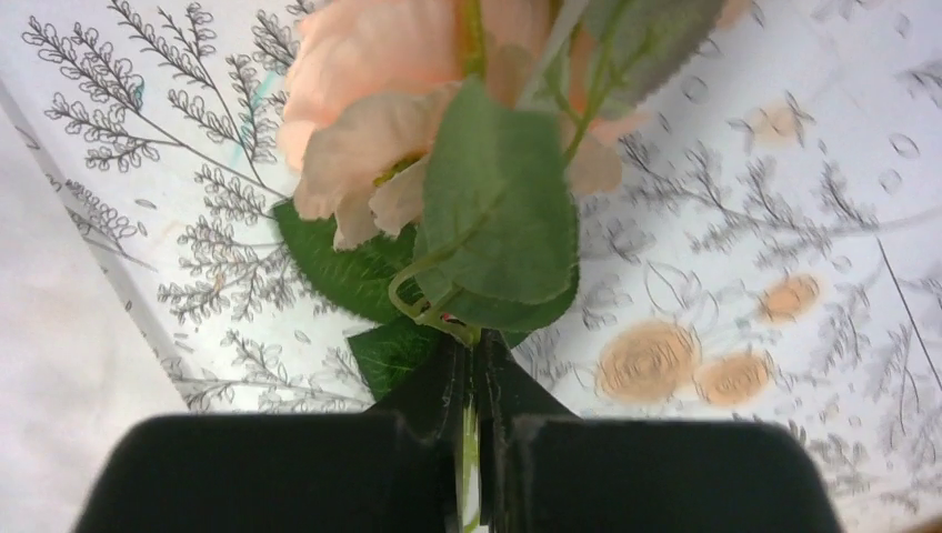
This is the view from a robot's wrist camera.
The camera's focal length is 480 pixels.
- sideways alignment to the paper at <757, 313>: right 4.1 inches
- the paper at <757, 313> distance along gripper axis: 0.7 inches
